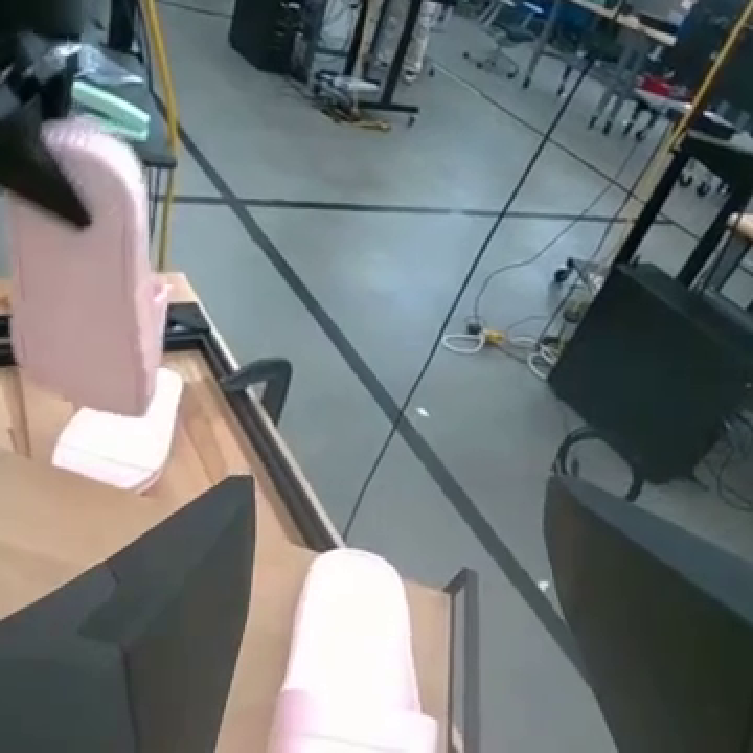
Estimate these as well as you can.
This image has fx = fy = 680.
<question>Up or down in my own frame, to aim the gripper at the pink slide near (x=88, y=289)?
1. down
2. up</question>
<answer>1</answer>
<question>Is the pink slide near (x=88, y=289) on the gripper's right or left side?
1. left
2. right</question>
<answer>1</answer>
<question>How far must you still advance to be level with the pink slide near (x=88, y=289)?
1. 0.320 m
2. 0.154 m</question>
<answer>1</answer>
